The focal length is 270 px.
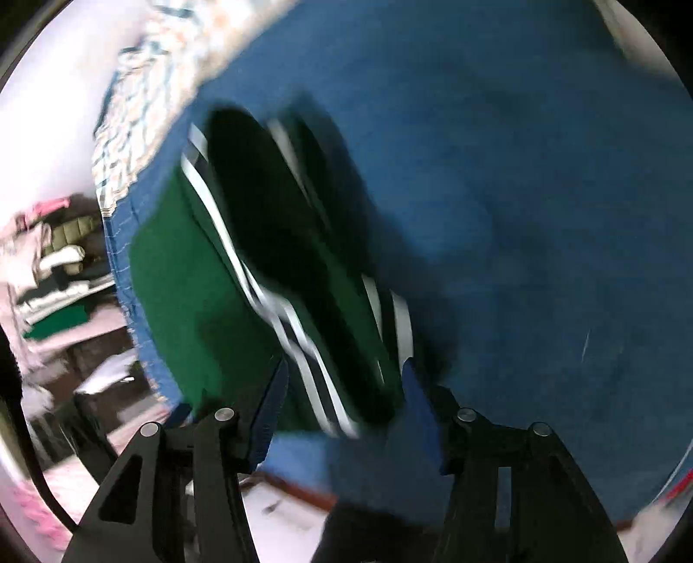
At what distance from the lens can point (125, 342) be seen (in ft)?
5.742

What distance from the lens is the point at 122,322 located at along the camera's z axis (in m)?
1.602

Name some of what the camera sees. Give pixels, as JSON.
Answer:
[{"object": "garment", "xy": [186, 282]}]
